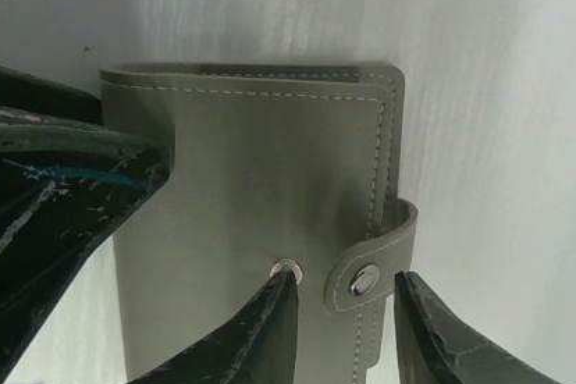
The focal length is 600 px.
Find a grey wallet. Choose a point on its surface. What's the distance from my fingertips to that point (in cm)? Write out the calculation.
Where the fingertips would meet: pixel (344, 282), depth ~ 15.0 cm
Grey wallet: pixel (277, 199), depth ~ 15.5 cm
Ahead = object depth - fingertip depth = 15.5 - 15.0 = 0.5 cm
Right of the fingertips ~ -1.7 cm
Down from the fingertips ~ -2.1 cm
Distance = sqrt(ahead**2 + right**2 + down**2) = sqrt(0.5**2 + (-1.7)**2 + (-2.1)**2) = 2.7 cm
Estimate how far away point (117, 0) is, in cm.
14.7
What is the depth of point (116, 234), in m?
0.161
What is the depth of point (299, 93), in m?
0.145
